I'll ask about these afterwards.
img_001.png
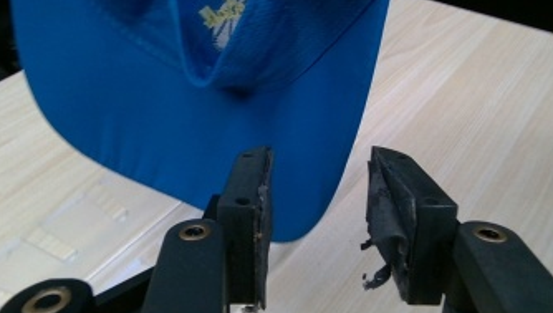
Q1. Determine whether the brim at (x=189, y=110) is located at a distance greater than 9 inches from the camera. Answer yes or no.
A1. No.

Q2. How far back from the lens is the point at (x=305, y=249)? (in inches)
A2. About 9.9 inches.

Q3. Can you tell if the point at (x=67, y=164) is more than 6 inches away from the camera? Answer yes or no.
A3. Yes.

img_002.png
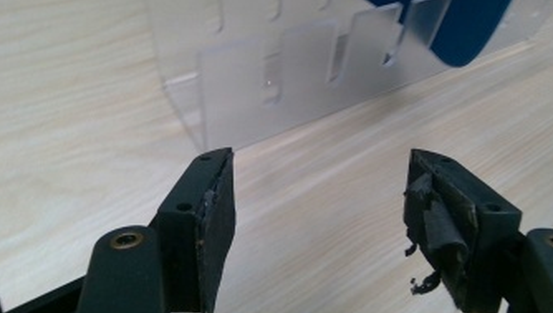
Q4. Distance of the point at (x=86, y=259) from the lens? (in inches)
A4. About 6.0 inches.

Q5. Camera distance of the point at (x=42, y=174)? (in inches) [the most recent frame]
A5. About 6.9 inches.

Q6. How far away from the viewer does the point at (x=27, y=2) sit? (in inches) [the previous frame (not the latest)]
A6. About 6.3 inches.

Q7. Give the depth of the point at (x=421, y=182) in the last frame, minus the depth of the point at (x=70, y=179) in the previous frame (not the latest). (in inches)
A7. -8.7 inches.

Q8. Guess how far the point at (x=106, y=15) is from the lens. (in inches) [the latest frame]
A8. About 10.2 inches.

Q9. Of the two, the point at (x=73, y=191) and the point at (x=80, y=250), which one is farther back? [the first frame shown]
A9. The point at (x=73, y=191).

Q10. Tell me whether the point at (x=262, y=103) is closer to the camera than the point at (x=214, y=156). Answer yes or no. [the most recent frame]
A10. No.

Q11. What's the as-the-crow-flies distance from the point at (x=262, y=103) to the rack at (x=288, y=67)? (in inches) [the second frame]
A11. About 0.9 inches.

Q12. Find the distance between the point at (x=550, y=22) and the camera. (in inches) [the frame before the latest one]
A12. About 21.6 inches.

